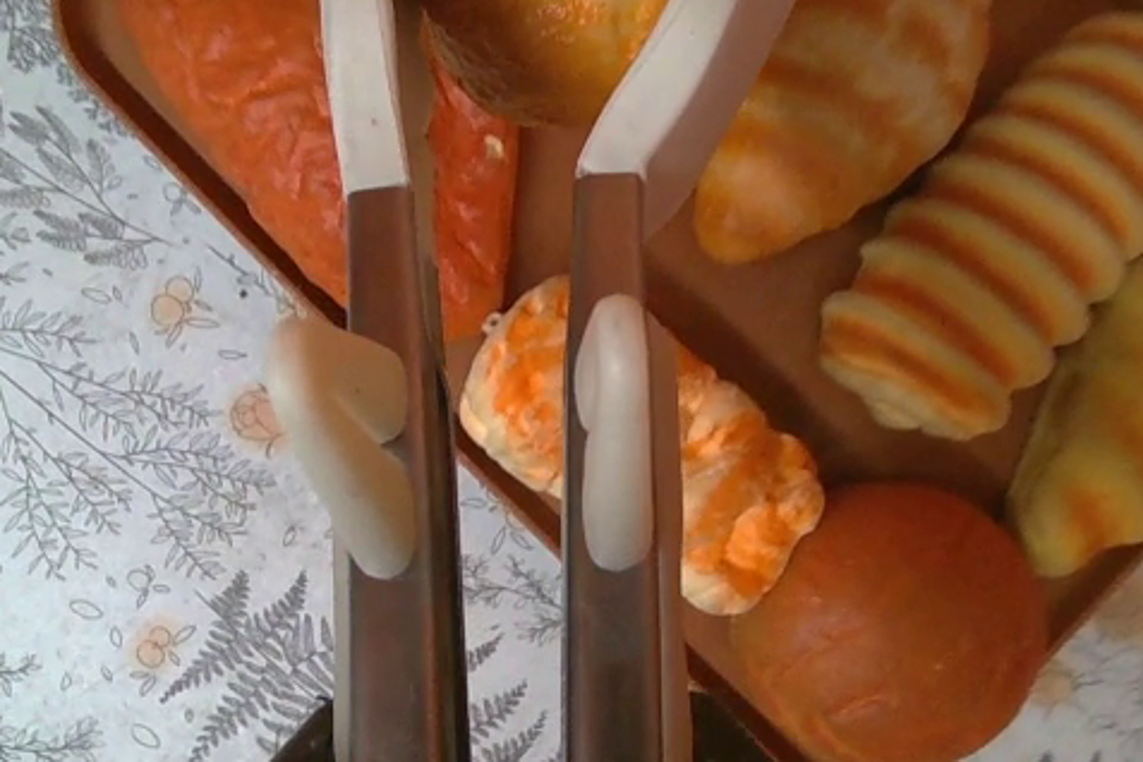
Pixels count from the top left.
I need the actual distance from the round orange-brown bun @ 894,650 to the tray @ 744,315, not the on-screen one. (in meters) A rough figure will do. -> ~0.11 m
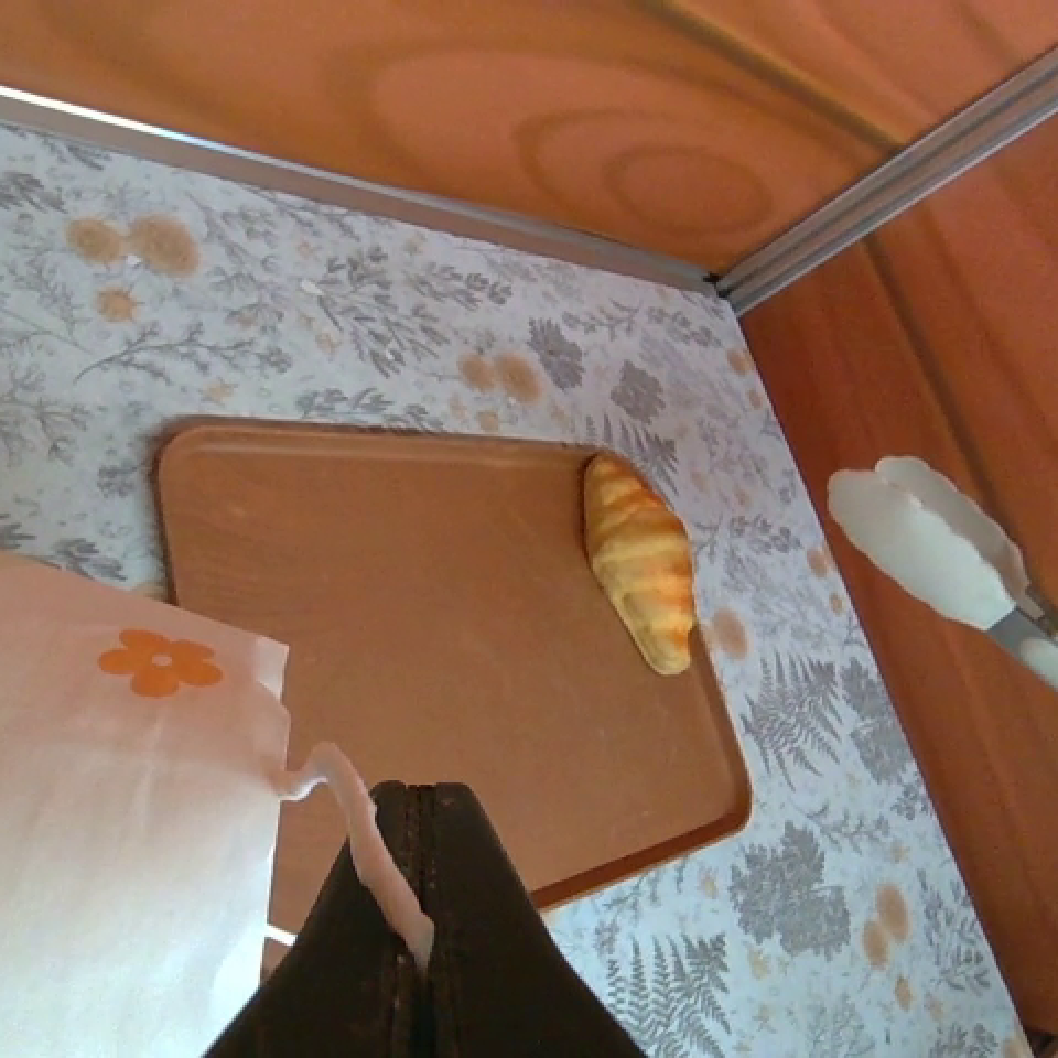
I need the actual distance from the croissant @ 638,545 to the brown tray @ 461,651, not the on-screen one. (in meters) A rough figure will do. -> ~0.15 m
